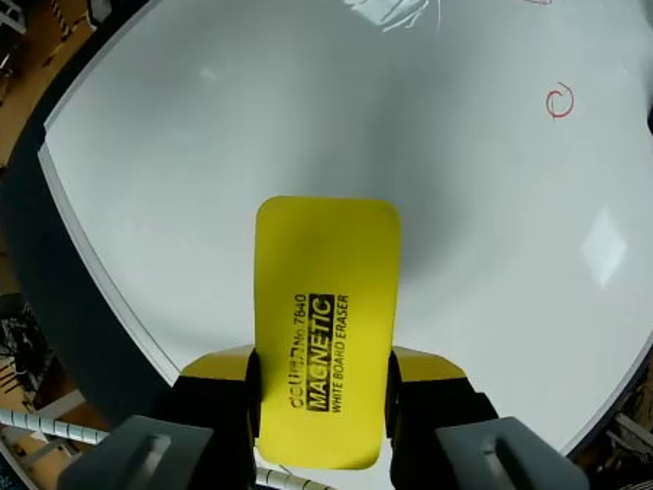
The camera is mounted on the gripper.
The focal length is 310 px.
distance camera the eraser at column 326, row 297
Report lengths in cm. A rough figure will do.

About 9 centimetres

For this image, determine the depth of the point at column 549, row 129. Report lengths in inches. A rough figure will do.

About 7 inches

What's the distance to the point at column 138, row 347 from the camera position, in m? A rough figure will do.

About 0.19 metres

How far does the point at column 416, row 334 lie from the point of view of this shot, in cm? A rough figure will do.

About 18 centimetres

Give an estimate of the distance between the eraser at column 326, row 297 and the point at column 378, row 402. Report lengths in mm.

About 41 millimetres

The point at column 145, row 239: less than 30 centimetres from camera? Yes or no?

Yes

